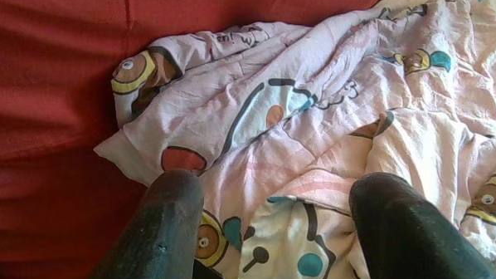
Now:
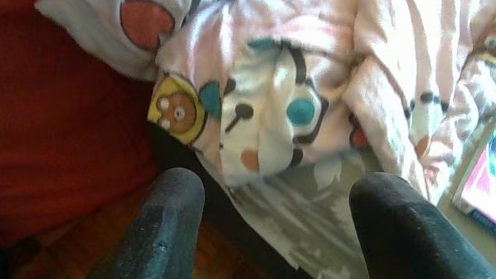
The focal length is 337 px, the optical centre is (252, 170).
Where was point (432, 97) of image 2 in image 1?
hidden
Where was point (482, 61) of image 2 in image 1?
[479, 220]
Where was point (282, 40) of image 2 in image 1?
[297, 198]
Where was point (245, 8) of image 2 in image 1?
[268, 151]
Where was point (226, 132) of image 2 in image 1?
[244, 271]
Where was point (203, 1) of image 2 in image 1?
[232, 147]
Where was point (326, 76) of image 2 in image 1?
[335, 230]
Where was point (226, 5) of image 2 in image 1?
[252, 145]
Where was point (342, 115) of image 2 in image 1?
[347, 268]
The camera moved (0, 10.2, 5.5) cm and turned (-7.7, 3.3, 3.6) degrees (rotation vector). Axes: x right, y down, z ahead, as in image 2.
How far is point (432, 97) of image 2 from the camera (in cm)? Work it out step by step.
In image 1: hidden, so can't triangulate
Depth ≈ 32.4 cm
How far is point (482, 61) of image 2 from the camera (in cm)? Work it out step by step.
In image 1: (479, 220)
Lens distortion: small
With the camera's turn undone = (479, 220) rotated by (7.7, -3.3, -3.6) degrees = (451, 160)
Disparity in y = 160 - 61 = 99 px
Pixels from centre = 160 - 170 = -10 px
Depth = (focal length · move down - pixels from centre · move ahead) / disparity = (337 · 10.2 - (-10) · 5.5) / 99 = (3437.4 - (-55)) / 99 = 3492.4 / 99 = 35.3 cm
